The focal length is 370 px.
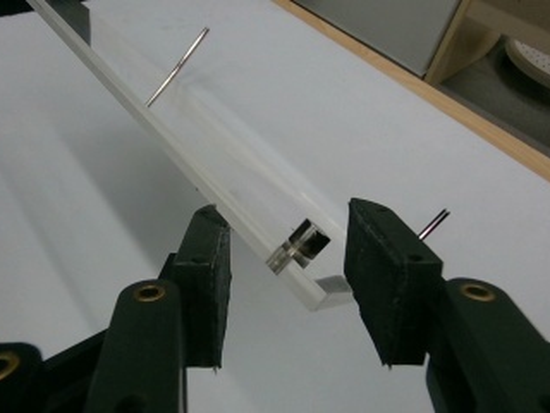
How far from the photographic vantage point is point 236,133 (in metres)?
0.379

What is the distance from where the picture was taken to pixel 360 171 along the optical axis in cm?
36.5

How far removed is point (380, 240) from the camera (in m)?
0.085

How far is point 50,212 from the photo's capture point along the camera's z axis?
296 mm

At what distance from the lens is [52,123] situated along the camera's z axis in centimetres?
35.6

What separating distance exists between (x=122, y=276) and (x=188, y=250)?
0.713ft

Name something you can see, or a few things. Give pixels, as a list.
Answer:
- small cylindrical stud [301,246]

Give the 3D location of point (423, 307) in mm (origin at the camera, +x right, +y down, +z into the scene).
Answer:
(30, 20, 76)

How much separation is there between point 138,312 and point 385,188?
321 millimetres

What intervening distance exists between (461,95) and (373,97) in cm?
130.8

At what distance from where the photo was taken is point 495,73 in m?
1.671

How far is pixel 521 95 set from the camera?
1585 millimetres

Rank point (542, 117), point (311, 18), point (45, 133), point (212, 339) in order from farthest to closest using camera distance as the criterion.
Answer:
point (542, 117) > point (311, 18) > point (45, 133) > point (212, 339)

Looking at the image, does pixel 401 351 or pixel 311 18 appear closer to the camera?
pixel 401 351

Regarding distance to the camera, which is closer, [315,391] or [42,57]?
[315,391]

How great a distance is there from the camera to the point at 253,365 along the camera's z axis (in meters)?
0.243

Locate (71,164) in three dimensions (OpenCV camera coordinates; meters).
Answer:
(-0.184, -0.038, 0.327)

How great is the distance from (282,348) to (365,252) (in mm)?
182
